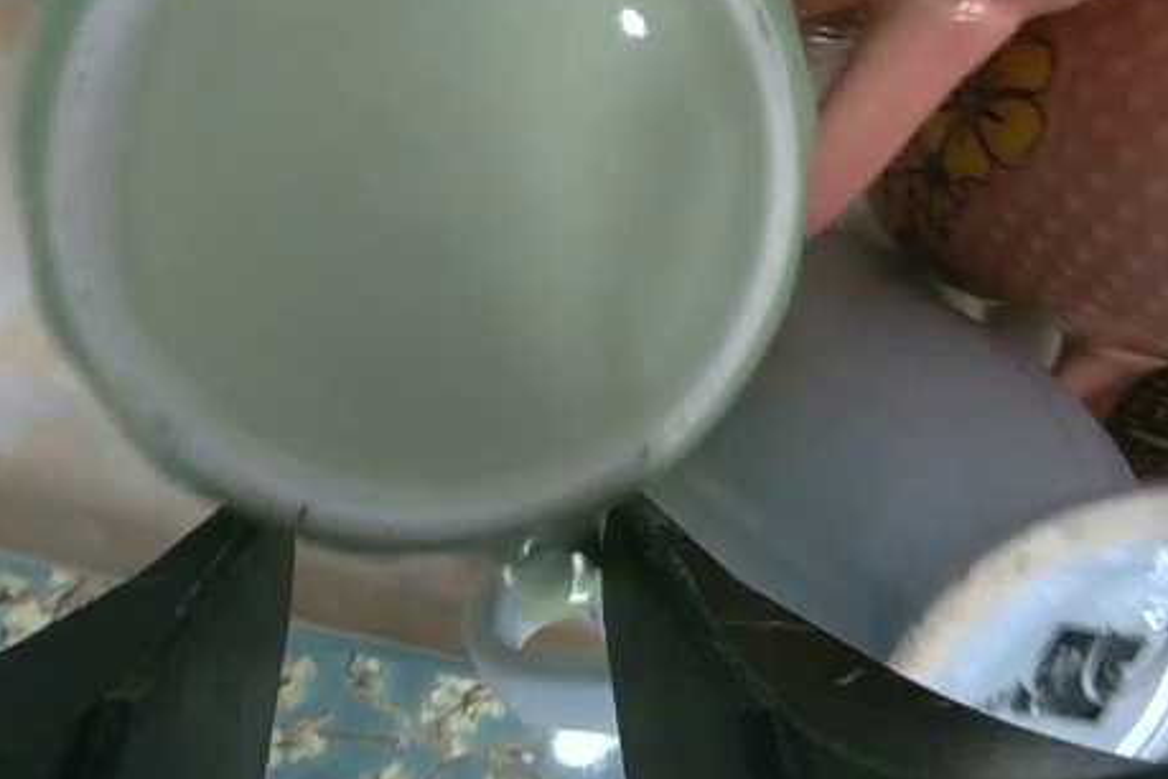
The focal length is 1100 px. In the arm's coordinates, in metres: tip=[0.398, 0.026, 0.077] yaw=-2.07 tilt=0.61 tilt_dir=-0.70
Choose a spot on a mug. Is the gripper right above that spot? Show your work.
Mug: at (423, 103)
Spot straight below the gripper: (396, 405)
Offset right in the picture ≈ -0.006 m (as if seen from straight overhead; perspective puts the point's pixel right of the landing spot)
Offset up in the picture ≈ 0.056 m
Picture right, in the arm's axes = (cos(yaw), sin(yaw)) = (cos(-2.07), sin(-2.07)) = (-0.479, -0.878)
Picture up, in the arm's axes = (-sin(yaw), cos(yaw)) = (0.878, -0.479)
Move = offset right × picture right + offset up × picture up = -0.006 × (-0.479, -0.878) + 0.056 × (0.878, -0.479) = (0.052, -0.022) m
Goal = tip + move = (0.398, 0.026) + (0.052, -0.022) = (0.450, 0.004) m
Distance to move = √(0.052² + (-0.022)²) = 0.056 m
Lined up (within 0.02 m)? 0.056 ≥ 0.02, so no
